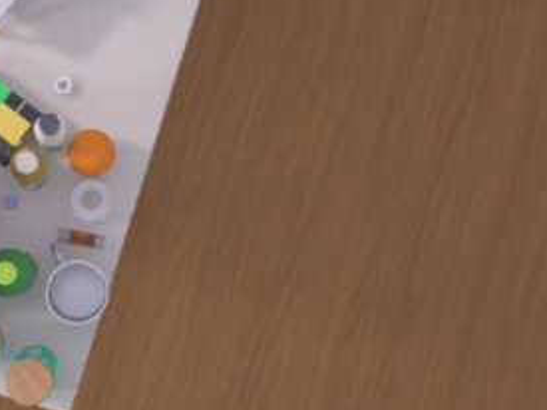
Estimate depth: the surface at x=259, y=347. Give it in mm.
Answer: 2000 millimetres
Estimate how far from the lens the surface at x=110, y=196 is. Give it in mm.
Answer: 1193 millimetres
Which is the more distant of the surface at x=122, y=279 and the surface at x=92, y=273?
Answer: the surface at x=122, y=279
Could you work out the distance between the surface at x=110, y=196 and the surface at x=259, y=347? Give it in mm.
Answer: 909 millimetres
